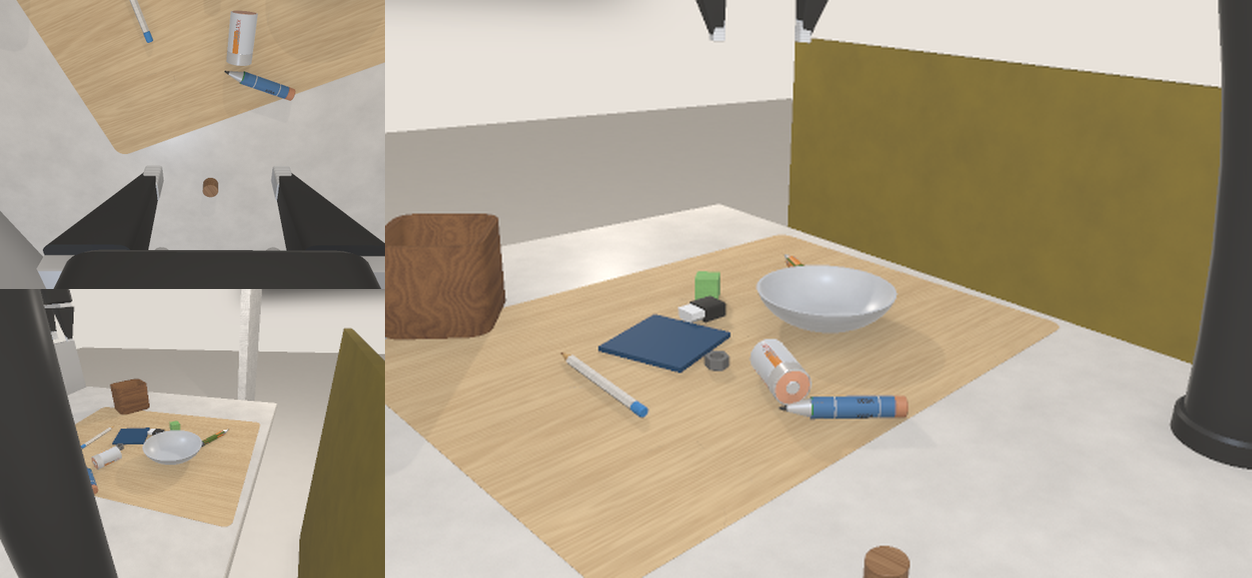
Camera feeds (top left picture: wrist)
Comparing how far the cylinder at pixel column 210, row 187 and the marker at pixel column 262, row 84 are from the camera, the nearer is the marker.
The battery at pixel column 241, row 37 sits 35.6 cm from the camera.
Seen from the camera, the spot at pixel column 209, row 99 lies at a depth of 43.5 cm.
